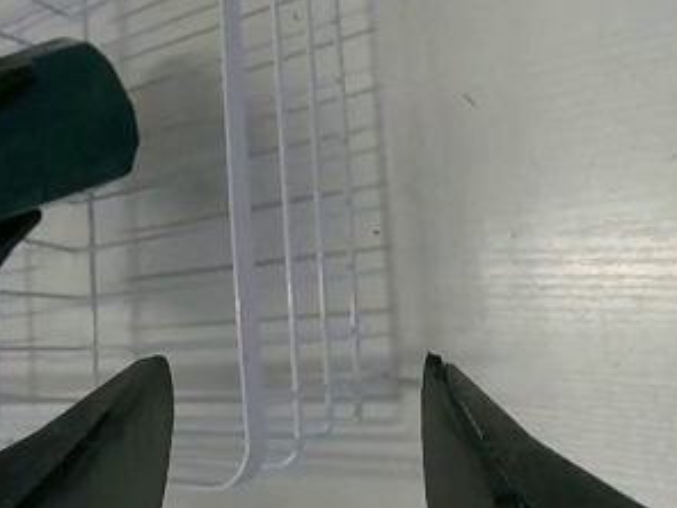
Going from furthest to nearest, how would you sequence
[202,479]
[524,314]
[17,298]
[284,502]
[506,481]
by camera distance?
[17,298], [202,479], [284,502], [524,314], [506,481]

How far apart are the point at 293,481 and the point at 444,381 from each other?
35.3 cm

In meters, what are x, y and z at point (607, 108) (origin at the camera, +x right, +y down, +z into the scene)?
(0.111, -0.060, 0.375)

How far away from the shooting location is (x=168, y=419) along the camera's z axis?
14.9 cm

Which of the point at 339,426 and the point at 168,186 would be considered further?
the point at 168,186

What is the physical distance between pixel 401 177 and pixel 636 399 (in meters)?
0.151

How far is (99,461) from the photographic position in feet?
0.343

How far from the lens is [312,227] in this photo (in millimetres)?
469

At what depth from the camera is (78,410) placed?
12.0 centimetres

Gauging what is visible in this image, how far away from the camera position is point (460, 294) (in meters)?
0.413

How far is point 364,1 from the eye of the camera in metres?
0.455

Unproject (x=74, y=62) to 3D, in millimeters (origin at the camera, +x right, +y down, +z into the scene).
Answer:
(-133, -96, 453)

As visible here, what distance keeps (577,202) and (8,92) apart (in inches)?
10.58

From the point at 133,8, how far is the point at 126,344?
0.210 meters

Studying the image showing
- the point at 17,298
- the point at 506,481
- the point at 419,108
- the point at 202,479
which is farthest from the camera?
the point at 17,298

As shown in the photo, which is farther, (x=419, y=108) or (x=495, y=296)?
(x=419, y=108)

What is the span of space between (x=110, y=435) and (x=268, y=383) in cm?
37.6

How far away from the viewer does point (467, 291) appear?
0.412 metres

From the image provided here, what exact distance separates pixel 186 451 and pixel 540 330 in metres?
0.233

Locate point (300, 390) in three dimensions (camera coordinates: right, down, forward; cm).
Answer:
(-2.0, 7.1, 46.8)

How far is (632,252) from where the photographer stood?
36.6 centimetres

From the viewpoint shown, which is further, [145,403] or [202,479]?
[202,479]

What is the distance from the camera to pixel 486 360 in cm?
40.4
